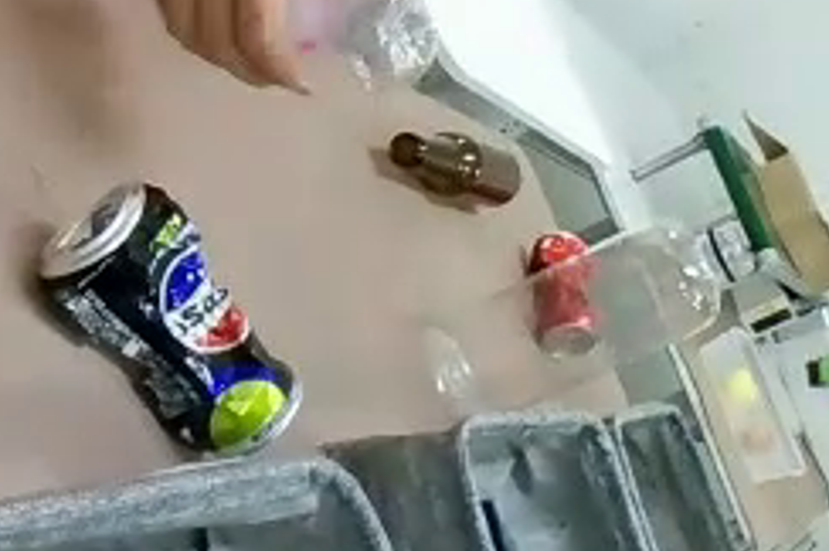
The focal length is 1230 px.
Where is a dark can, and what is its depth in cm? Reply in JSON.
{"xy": [127, 280], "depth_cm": 51.0}
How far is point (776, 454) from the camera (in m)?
2.774
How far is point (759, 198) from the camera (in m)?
2.508
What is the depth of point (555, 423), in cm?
73.3
